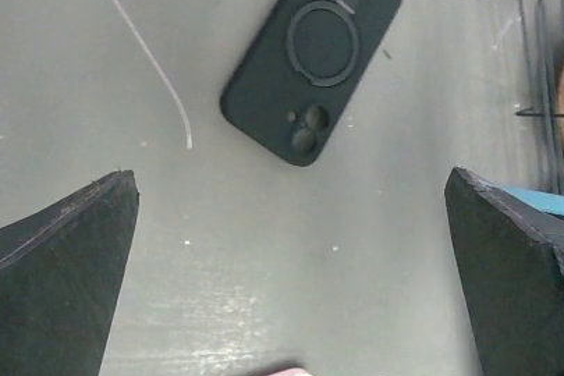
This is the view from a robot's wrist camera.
Moving straight along its axis, the tool tip reaches the level of the black phone case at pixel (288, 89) after 15.0 cm.
